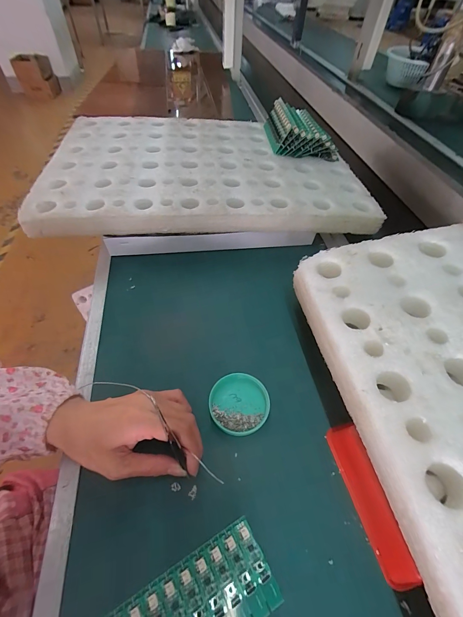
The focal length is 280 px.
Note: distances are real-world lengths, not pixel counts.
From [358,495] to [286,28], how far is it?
2.64 metres

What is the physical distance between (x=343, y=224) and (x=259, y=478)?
0.38 m

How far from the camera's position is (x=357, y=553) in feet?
0.80

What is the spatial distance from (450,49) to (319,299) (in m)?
0.97

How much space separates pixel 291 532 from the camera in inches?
9.86

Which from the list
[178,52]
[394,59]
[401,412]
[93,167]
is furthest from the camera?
[178,52]

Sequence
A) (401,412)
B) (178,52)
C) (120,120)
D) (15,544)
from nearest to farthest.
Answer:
(401,412)
(15,544)
(120,120)
(178,52)

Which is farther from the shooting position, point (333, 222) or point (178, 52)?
point (178, 52)

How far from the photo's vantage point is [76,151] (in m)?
0.53

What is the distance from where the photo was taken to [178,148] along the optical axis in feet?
1.76

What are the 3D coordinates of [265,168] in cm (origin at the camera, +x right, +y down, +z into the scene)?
(6.3, -25.7, 51.3)

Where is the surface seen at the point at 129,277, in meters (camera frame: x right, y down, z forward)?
(-0.159, -0.049, 0.437)

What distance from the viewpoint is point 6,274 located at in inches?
57.99

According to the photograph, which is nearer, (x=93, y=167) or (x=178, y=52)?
(x=93, y=167)

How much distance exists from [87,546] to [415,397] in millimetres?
299

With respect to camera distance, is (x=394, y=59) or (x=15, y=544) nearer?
(x=15, y=544)

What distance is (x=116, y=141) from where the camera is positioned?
1.776ft

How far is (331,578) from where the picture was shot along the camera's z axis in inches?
9.20

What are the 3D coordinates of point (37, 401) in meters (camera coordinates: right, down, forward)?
(-0.178, 0.086, 0.256)

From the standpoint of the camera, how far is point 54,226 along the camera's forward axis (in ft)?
1.32

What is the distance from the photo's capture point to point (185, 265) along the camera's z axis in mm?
473

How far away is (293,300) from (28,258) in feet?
5.58

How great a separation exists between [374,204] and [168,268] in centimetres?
35.6
